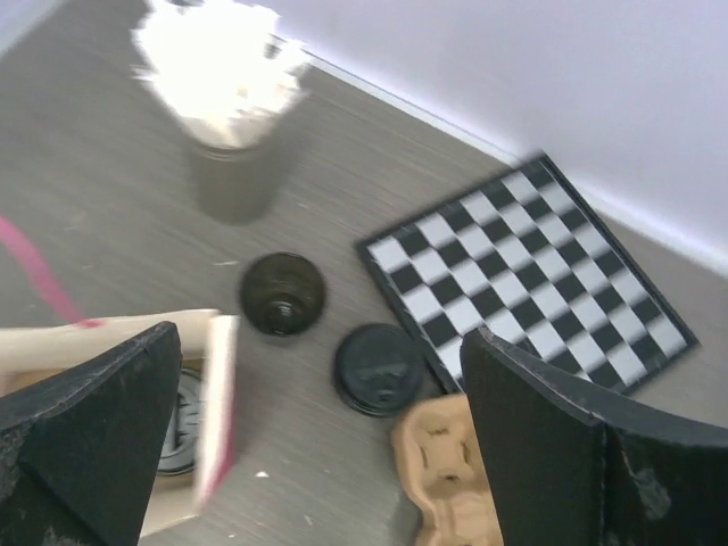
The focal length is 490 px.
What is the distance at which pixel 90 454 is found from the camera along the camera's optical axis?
0.294ft

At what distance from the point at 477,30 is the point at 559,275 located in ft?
1.04

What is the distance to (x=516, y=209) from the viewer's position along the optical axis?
0.66 metres

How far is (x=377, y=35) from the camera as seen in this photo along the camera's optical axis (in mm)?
668

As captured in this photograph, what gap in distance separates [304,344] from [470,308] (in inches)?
7.88

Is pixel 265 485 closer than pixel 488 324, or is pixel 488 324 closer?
pixel 265 485

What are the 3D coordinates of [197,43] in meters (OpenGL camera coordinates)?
(-0.152, 0.209, -0.439)

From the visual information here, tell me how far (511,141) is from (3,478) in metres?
0.73

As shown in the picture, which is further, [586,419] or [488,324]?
[488,324]

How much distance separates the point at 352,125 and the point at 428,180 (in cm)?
13.2

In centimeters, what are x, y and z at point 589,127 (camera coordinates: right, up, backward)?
(28.4, 18.3, -64.2)

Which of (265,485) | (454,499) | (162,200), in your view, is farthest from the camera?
(162,200)

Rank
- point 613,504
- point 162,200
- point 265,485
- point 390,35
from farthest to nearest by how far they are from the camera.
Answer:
point 390,35, point 162,200, point 265,485, point 613,504

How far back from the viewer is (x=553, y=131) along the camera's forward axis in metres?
0.67

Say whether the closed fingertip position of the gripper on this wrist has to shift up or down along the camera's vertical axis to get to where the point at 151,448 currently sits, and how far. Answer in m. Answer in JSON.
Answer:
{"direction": "down", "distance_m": 0.025}

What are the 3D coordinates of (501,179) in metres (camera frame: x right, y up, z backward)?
(0.183, 0.126, -0.677)

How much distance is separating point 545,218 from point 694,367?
0.854 feet

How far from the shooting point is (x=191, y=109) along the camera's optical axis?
429 millimetres

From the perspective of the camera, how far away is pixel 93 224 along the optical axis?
568 mm

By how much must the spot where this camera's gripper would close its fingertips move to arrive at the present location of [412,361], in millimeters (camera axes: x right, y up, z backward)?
(59, -64, -322)

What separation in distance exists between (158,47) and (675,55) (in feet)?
1.69

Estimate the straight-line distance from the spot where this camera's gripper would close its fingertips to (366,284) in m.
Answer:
0.45

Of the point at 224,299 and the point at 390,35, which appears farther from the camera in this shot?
the point at 390,35

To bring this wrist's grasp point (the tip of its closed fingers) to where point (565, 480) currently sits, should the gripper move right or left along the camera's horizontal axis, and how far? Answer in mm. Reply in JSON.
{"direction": "right", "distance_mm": 49}

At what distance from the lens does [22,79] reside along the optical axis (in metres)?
0.63

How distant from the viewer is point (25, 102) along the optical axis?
0.61 m

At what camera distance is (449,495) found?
463 millimetres
